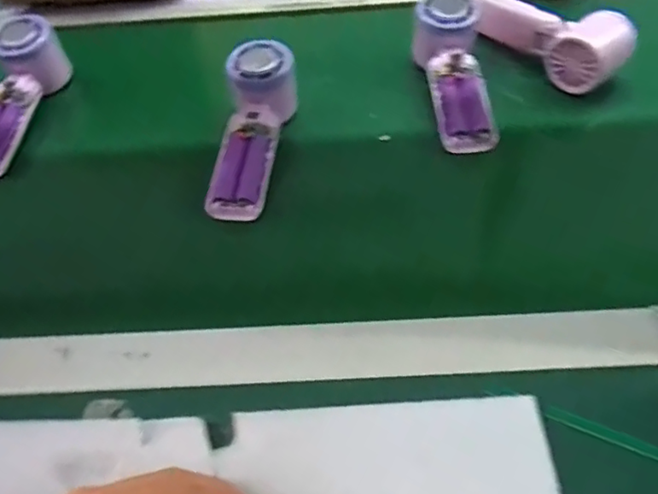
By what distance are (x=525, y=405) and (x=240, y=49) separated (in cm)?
36.8

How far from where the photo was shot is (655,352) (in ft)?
1.243

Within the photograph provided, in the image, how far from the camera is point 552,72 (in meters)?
0.554

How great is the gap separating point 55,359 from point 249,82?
0.270 metres

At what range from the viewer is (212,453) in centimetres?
33.8

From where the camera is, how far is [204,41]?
27.61 inches

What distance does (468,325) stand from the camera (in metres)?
0.409

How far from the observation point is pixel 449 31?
0.545 m

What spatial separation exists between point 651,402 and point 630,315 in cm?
6.2

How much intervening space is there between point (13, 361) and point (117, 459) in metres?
0.117

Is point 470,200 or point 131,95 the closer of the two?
point 470,200

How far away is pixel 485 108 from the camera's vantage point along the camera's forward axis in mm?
517

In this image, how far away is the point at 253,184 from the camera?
47.3 centimetres

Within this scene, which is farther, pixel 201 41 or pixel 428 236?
pixel 201 41

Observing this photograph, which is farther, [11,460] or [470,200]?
[470,200]

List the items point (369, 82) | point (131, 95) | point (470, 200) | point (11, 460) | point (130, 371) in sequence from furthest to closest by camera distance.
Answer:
point (369, 82)
point (131, 95)
point (470, 200)
point (130, 371)
point (11, 460)

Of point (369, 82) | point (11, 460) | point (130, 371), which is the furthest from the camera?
point (369, 82)

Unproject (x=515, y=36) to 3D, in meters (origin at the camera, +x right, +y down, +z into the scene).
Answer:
(0.172, -0.194, 0.562)

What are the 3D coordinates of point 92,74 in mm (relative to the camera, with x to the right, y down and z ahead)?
(-255, -185, 639)

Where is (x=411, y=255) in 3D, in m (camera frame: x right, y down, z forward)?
(0.086, 0.009, 0.627)

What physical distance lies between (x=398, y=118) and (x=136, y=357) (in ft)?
1.797

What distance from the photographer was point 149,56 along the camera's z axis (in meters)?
0.674

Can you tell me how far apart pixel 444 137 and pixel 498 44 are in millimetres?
148
